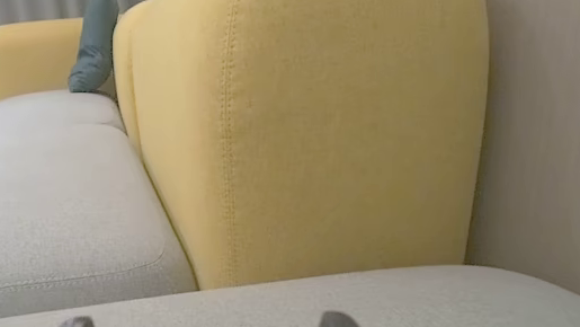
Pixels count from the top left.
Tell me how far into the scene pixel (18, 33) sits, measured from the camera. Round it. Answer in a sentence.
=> It's about 266 cm away.
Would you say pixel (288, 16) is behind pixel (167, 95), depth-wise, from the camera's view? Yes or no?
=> No
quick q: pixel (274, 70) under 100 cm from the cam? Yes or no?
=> Yes
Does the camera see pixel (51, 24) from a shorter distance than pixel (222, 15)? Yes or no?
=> No
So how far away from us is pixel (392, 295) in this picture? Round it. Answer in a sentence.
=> It's about 45 cm away.
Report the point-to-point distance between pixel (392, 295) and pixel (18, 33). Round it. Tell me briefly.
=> roughly 271 cm
